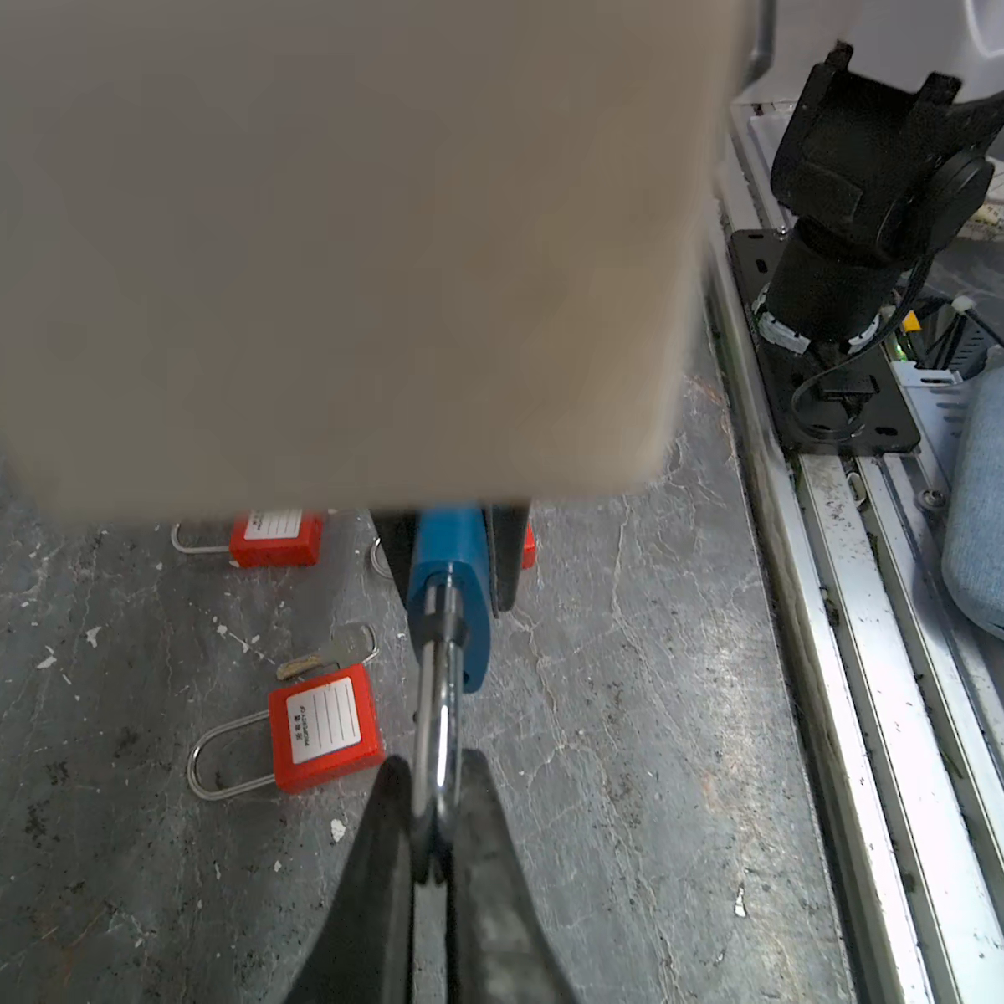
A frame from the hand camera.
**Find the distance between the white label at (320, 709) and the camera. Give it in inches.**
10.0

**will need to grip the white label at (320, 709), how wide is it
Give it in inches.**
1.2

